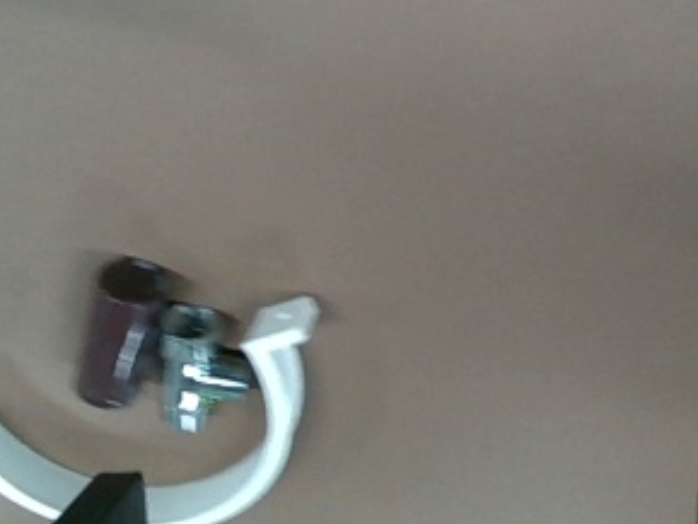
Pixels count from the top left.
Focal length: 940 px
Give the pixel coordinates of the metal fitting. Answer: (189,373)
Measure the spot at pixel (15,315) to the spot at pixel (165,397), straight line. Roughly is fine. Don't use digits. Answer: Seventy-five millimetres.
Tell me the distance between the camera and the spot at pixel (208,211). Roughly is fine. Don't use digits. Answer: Three hundred ninety-six millimetres.
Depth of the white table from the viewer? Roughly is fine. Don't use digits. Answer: Not in the image.
